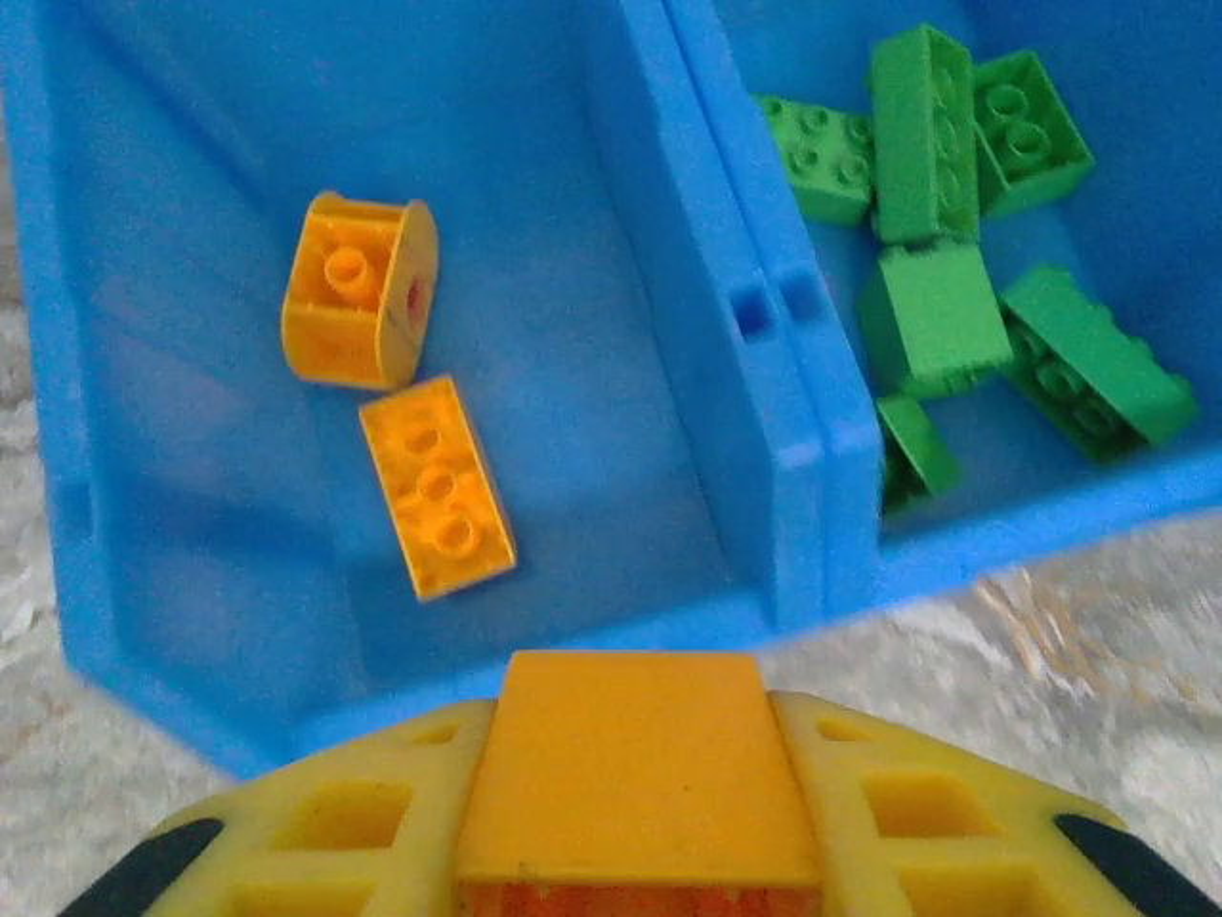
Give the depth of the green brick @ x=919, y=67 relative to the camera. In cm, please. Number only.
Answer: 23.1
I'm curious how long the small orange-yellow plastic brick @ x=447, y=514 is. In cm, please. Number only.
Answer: 6.4
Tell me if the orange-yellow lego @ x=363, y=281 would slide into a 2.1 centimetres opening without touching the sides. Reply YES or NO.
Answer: NO
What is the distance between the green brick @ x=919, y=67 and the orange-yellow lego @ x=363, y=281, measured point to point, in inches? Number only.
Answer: 7.3
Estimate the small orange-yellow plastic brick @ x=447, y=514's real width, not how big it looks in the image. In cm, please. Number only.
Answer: 3.2
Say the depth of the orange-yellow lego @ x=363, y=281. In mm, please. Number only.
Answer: 230
